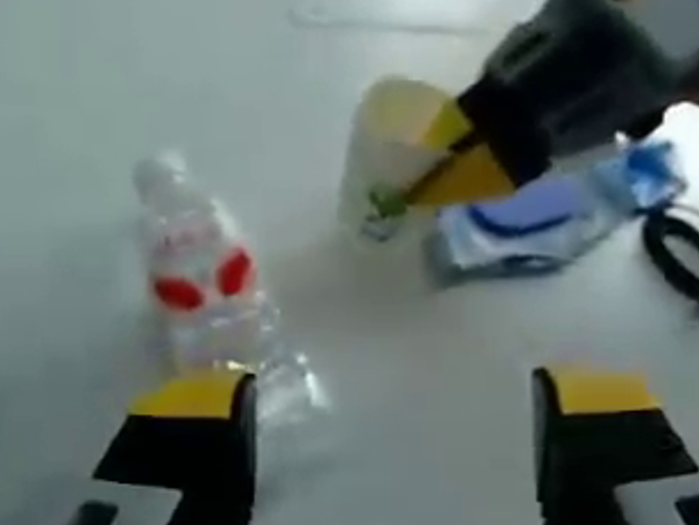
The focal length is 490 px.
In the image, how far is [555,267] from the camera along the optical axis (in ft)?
1.10

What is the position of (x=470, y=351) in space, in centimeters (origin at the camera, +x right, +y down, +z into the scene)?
(6.9, 5.4, 27.5)

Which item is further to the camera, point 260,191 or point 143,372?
point 260,191

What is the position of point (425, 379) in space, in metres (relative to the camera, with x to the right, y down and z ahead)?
(0.040, 0.065, 0.258)

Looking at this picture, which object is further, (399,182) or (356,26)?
(356,26)

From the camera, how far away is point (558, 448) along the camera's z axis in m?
0.09

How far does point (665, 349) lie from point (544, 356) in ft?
0.38

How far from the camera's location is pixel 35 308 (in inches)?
8.83

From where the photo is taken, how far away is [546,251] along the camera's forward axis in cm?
33.5

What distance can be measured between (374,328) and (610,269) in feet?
0.68

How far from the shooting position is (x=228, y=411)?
0.317 feet

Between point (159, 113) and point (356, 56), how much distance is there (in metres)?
0.22

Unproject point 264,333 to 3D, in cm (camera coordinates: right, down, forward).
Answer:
(-3.6, 3.1, 20.4)

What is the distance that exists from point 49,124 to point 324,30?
1.026ft

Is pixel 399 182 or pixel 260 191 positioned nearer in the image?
pixel 399 182

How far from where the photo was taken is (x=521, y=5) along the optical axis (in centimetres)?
74.2

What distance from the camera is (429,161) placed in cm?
21.4

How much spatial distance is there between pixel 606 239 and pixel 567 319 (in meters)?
0.11

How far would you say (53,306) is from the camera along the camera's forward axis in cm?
22.8

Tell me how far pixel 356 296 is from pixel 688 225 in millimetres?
352

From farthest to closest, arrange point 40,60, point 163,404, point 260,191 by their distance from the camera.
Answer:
point 40,60
point 260,191
point 163,404

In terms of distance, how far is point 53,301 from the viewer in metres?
0.23

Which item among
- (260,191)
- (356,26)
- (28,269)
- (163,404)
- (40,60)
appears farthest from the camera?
(356,26)
